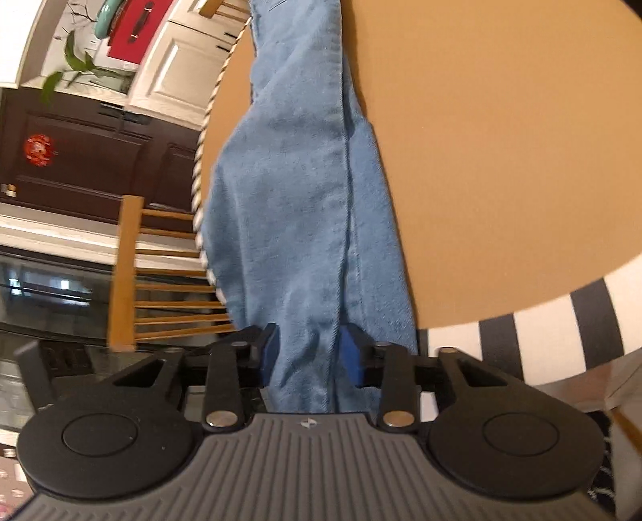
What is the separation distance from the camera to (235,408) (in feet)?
0.210

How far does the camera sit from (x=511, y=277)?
12.2 centimetres

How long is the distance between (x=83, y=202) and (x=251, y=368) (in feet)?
7.926

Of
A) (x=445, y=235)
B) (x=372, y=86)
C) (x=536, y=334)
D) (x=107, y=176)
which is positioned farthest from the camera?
(x=107, y=176)

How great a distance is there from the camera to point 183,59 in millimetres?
1062

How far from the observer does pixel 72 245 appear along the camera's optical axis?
5.412 feet

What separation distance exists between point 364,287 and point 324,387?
0.201 ft

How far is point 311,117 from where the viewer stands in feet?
0.691

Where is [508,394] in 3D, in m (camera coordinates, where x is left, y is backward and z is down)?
(-0.051, -0.062, 0.033)

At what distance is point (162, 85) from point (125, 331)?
1207mm

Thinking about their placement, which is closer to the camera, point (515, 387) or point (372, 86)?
point (515, 387)

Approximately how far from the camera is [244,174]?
21.3 cm

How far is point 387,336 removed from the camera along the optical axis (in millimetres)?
160

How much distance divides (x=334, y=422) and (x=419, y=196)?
5.75 inches

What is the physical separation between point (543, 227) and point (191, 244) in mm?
2338

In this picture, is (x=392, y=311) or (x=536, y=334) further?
(x=392, y=311)

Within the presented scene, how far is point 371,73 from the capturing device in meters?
0.214

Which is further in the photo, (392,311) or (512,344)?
(392,311)

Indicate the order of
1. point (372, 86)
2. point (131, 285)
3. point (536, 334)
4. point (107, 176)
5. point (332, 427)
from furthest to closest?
point (107, 176)
point (131, 285)
point (372, 86)
point (536, 334)
point (332, 427)

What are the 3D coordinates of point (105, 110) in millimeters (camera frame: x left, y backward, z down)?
(1356, -1369, -1015)

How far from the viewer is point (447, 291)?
0.149 meters

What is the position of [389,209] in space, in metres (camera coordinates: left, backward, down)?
(-0.045, -0.180, -0.037)

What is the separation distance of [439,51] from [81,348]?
1.998 metres
